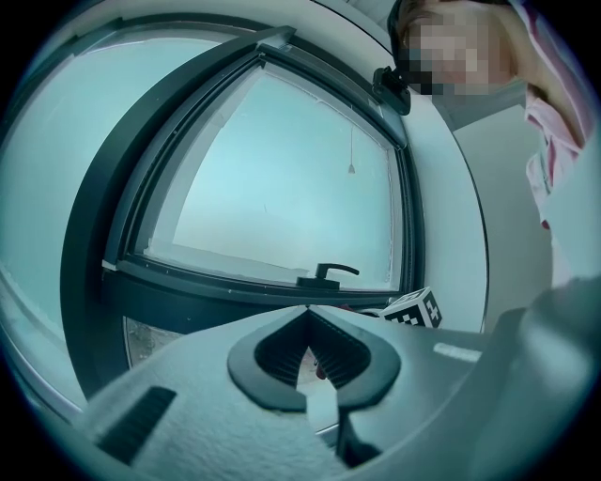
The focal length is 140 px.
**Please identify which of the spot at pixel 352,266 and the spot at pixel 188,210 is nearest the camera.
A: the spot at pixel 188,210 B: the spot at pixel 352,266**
A

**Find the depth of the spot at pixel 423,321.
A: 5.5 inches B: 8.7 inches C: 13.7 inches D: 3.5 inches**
A

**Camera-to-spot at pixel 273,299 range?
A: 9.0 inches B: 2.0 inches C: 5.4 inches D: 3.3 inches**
A

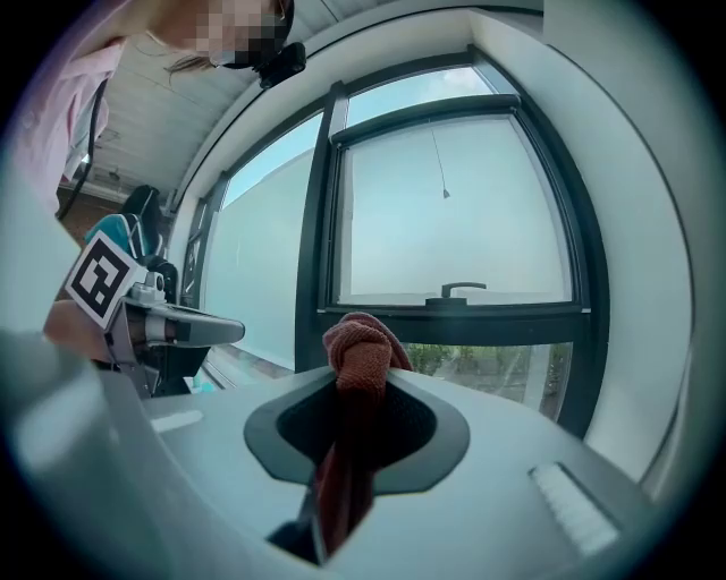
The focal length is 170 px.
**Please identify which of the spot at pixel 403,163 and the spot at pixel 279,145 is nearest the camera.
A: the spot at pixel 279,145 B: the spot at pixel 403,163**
B

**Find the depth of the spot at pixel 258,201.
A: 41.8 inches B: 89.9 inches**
A

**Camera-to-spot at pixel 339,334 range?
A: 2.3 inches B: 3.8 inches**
B

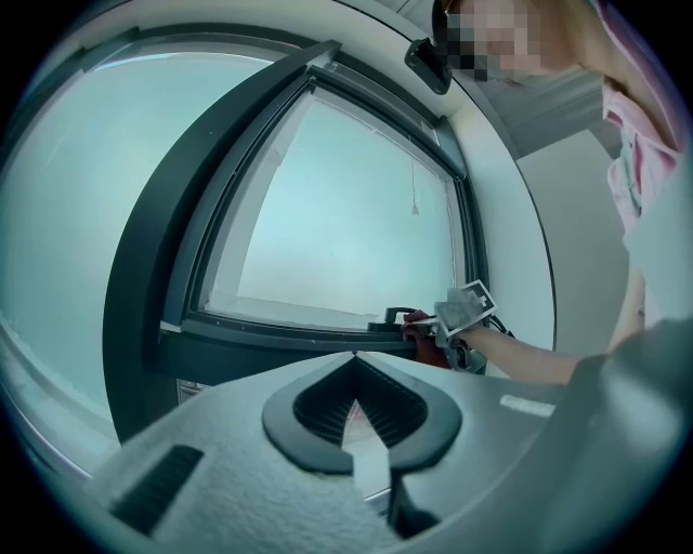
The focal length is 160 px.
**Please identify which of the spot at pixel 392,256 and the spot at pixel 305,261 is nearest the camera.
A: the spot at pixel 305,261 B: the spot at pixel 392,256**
A

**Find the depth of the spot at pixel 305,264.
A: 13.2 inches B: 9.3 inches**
A

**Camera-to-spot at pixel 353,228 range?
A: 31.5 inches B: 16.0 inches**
B

